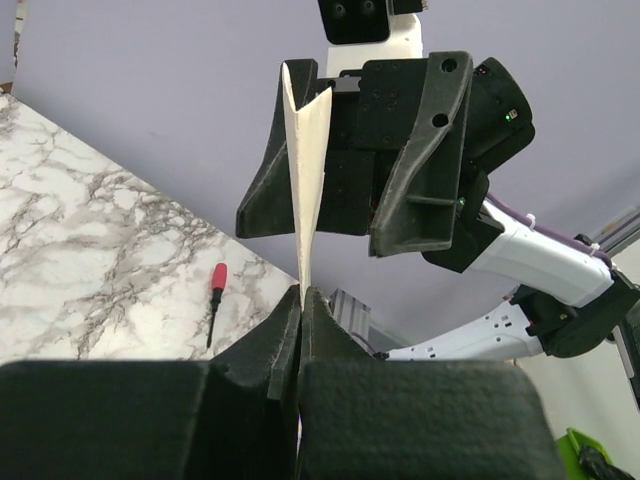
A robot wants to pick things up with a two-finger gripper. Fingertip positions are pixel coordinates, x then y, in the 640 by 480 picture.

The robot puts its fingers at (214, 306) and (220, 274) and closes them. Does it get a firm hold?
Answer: No

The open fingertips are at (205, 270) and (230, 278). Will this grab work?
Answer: Yes

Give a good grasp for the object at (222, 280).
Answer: [[205, 280], [228, 288]]

